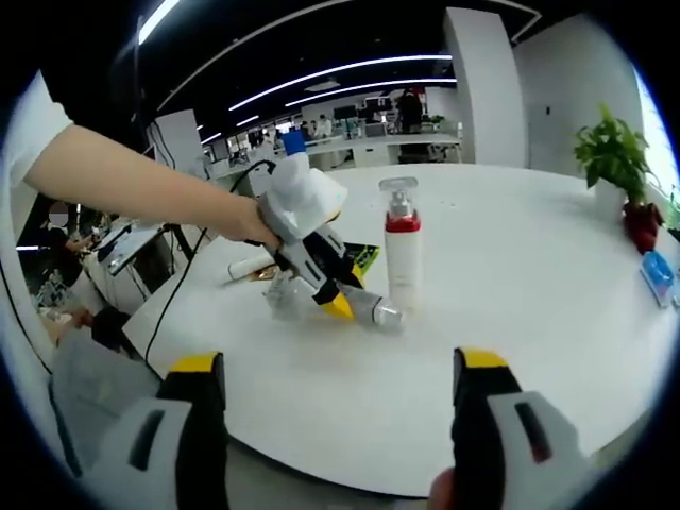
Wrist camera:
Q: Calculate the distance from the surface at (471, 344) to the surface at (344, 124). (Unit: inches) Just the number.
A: 211.8
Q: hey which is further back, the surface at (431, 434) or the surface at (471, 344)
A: surface at (471, 344)
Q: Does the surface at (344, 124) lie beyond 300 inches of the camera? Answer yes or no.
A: No.
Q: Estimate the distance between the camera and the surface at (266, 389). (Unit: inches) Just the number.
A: 8.4
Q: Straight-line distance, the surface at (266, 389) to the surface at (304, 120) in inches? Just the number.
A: 247.7
